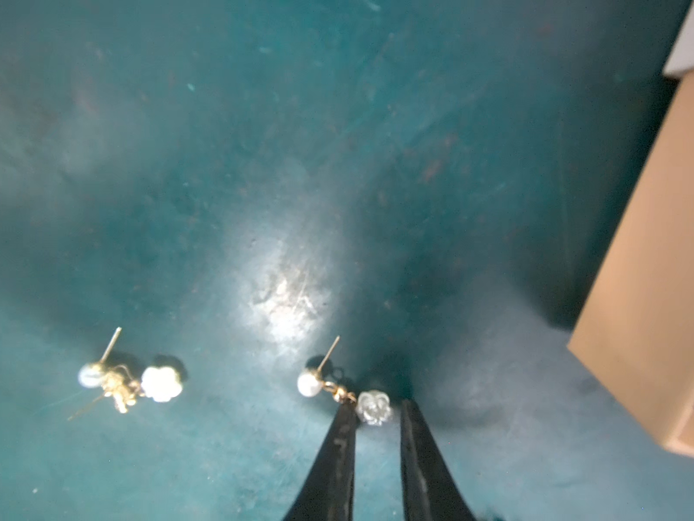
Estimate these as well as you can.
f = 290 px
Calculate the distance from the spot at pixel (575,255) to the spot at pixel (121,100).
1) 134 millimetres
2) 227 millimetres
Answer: 1
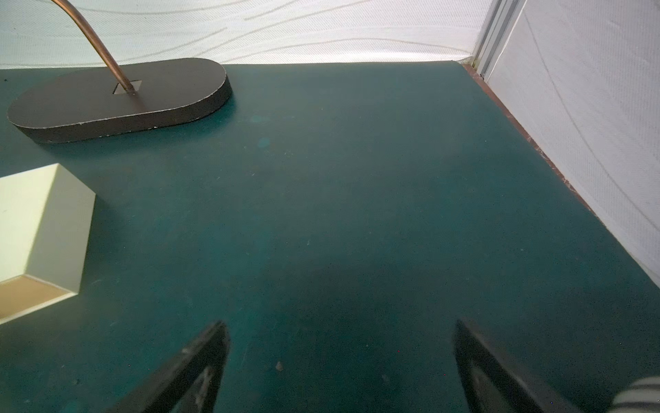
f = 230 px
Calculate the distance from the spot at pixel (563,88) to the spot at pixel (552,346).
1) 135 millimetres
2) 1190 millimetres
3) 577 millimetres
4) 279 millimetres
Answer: 4
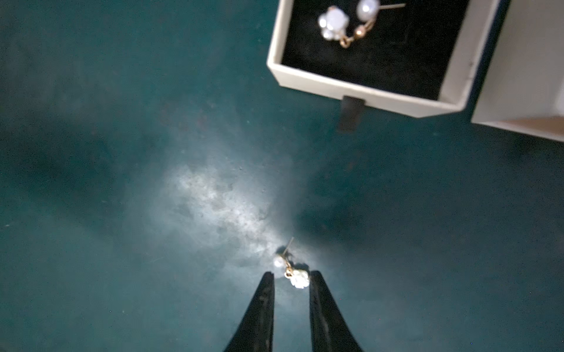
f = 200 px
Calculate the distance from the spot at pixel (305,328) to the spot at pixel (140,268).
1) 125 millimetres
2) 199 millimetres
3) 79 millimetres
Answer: 1
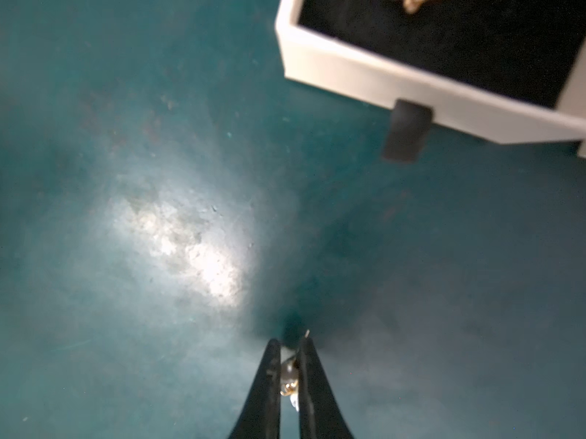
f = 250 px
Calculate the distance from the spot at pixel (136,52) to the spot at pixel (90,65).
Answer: 19 millimetres
